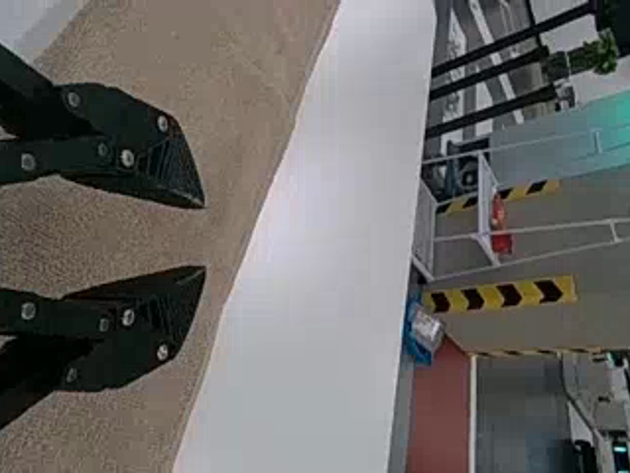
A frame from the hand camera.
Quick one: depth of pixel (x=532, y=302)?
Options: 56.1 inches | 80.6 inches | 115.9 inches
80.6 inches
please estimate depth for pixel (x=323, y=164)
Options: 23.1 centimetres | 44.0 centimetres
44.0 centimetres
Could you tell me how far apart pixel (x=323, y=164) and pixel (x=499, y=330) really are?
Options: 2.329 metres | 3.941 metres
2.329 metres
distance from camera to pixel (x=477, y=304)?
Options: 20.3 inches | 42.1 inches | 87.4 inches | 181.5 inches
87.4 inches
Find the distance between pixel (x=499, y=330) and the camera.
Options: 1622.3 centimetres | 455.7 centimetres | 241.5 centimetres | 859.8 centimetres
241.5 centimetres
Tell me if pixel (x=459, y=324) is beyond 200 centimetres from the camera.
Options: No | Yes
Yes
